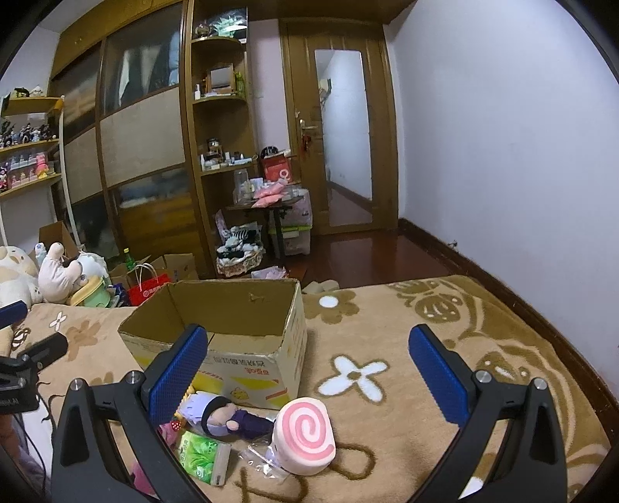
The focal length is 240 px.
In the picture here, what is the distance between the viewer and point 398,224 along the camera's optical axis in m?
2.126

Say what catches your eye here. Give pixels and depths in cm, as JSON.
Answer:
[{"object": "flowered blanket", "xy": [386, 332], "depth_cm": 35.4}, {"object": "doll", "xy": [228, 416], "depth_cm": 21.1}]

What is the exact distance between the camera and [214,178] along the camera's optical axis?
136.0 cm

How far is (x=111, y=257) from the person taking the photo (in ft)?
4.543

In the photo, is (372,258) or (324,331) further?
(372,258)

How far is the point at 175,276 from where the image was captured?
1087 mm

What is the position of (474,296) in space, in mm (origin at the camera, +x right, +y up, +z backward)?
(348, -82, -409)

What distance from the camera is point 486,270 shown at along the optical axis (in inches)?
43.16

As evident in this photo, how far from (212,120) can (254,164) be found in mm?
425

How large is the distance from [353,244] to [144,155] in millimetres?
1652

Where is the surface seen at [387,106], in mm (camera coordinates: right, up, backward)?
(675, 1280, -1660)

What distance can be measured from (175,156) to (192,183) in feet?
0.657

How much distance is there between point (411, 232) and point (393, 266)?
590mm

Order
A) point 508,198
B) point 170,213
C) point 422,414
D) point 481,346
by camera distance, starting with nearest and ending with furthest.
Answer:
point 422,414 → point 481,346 → point 508,198 → point 170,213

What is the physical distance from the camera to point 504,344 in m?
0.280

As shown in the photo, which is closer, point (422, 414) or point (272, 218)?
point (422, 414)

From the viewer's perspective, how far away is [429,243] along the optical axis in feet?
5.508

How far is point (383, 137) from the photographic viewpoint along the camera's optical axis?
1774 millimetres
